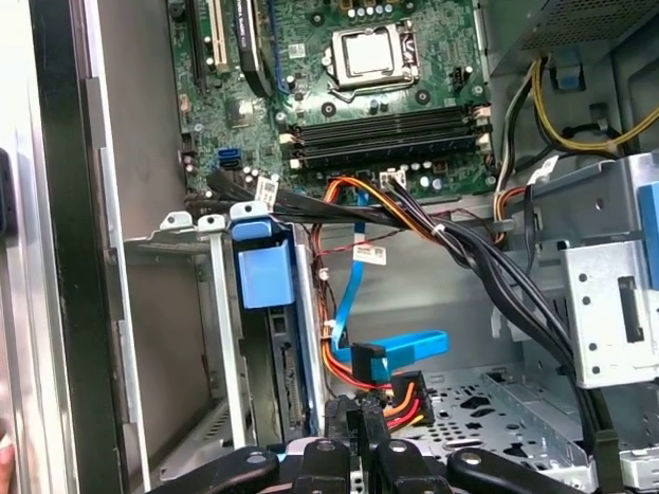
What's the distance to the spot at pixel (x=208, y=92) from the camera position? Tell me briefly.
Roughly 33.6 cm from the viewpoint.
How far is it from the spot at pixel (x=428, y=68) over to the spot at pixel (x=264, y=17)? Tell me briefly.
About 13.2 cm, straight-line.
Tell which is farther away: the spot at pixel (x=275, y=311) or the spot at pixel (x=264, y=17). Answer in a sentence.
My answer is the spot at pixel (x=264, y=17).
